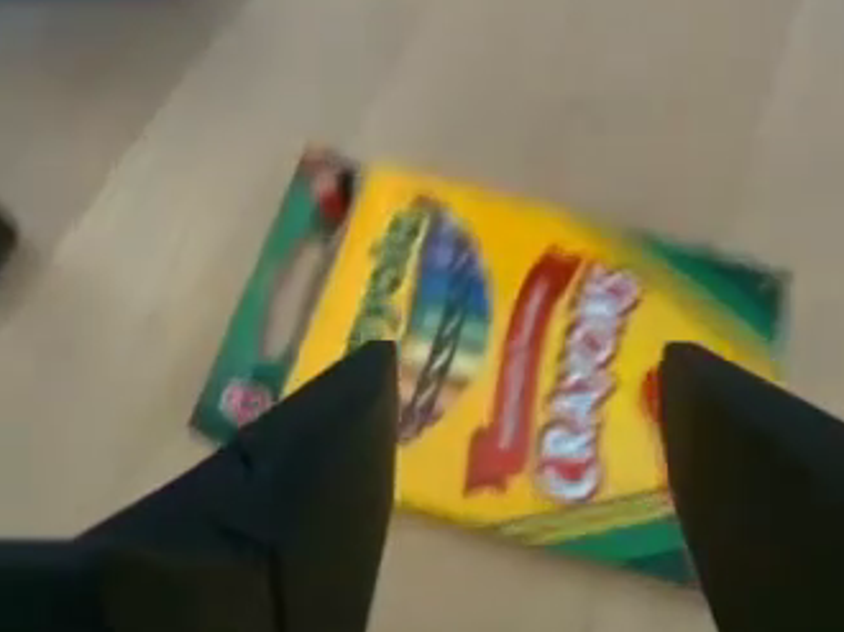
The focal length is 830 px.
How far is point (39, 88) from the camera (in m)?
0.211
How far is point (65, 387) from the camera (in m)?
0.175
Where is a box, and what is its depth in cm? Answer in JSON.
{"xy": [530, 303], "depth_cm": 18.2}
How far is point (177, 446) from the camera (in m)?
0.171
